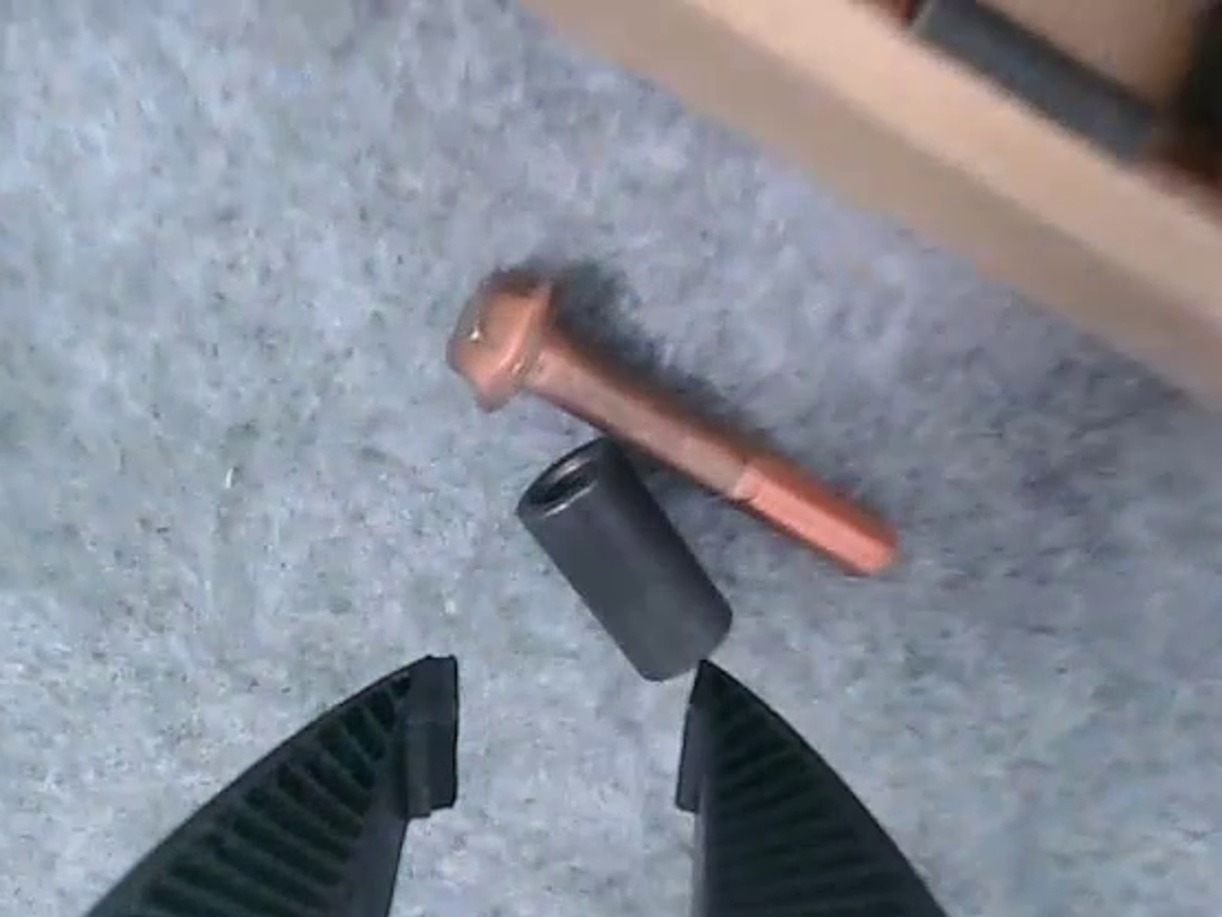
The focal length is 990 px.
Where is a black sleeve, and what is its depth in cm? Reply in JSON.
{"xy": [623, 559], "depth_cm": 14.3}
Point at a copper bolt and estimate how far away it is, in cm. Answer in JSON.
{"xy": [662, 438], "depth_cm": 14.2}
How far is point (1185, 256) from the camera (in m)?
0.077
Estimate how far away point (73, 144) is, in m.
0.136
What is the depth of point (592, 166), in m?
0.139
